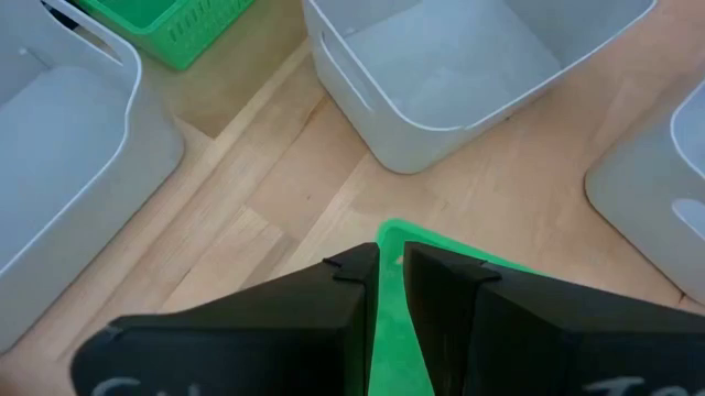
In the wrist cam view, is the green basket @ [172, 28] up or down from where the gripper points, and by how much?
Up by 8.3 centimetres
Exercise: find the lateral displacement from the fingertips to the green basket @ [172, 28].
Left by 12.8 centimetres
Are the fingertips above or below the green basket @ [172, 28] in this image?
Below
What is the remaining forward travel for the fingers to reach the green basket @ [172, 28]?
15.4 centimetres
